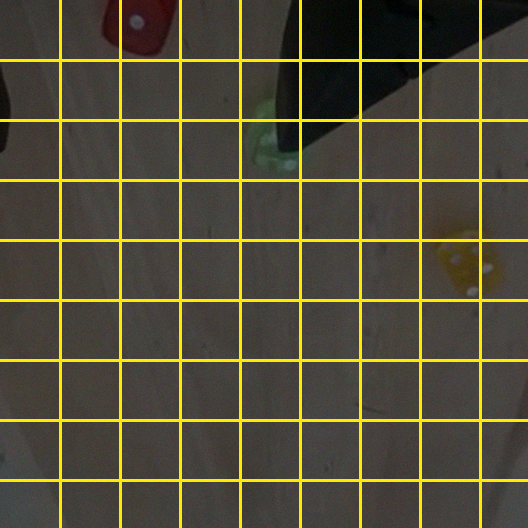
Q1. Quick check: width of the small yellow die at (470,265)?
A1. 14 mm

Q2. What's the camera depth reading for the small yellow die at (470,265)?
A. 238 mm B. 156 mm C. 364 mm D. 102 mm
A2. B.

